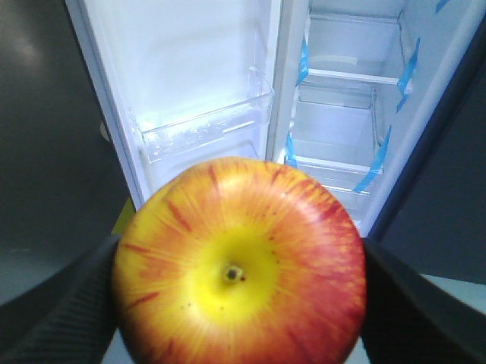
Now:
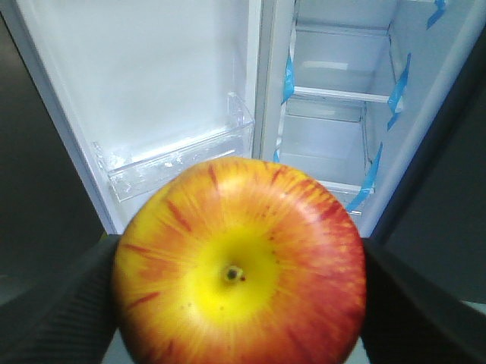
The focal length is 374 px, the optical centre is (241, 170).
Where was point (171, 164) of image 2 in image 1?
[197, 131]
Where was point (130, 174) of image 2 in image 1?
[161, 136]
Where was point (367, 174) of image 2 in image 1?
[376, 156]
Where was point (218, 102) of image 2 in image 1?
[240, 76]
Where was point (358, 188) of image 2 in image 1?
[367, 169]
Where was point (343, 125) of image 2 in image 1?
[353, 111]
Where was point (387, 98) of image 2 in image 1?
[397, 80]
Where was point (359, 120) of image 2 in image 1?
[369, 107]
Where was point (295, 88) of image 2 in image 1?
[309, 70]
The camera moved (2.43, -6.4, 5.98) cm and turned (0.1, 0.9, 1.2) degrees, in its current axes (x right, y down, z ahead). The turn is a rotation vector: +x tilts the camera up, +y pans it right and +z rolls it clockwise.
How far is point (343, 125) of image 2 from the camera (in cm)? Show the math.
In image 1: (353, 111)
Lens distortion: small
Corrected for the turn = (353, 111) rotated by (-0.1, -0.9, -1.2) degrees = (345, 110)
Shift in y = 110 - 125 = -15 px
Pixels from centre = 110 - 170 = -60 px
Depth = (focal length * move down - pixels from centre * move ahead) / shift = (374 * (-6.4) - (-60) * 5.98) / (-15) = (-2393.6 - (-358.8)) / (-15) = -2034.8 / (-15) = 135.7 cm
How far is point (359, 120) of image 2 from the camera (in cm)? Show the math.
In image 1: (369, 107)
Lens distortion: small
Corrected for the turn = (369, 107) rotated by (-0.1, -0.9, -1.2) degrees = (361, 105)
Shift in y = 105 - 120 = -15 px
Pixels from centre = 105 - 170 = -65 px
Depth = (focal length * move down - pixels from centre * move ahead) / shift = (374 * (-6.4) - (-65) * 5.98) / (-15) = (-2393.6 - (-388.7)) / (-15) = -2004.9 / (-15) = 133.7 cm
